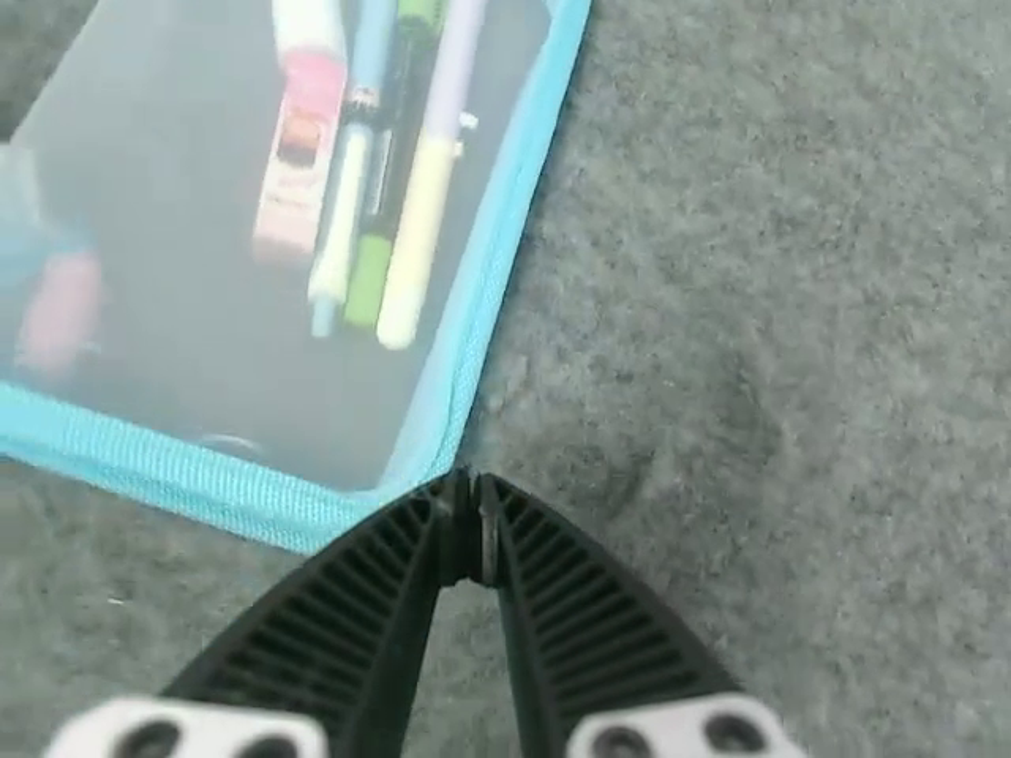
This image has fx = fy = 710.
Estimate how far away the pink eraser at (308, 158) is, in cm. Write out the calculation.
Actual span ≈ 1.7 cm
Endpoints: (271, 152), (330, 162)
Span in the image = √((330 − 271)² + (162 − 152)²) = 60 px
Distance from the camera = focal length × actual span / span in the image = 710 × 1.7 / 60 = 20.1 cm
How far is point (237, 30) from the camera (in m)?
0.222
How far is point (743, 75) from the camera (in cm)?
26.8
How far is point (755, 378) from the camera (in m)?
0.236
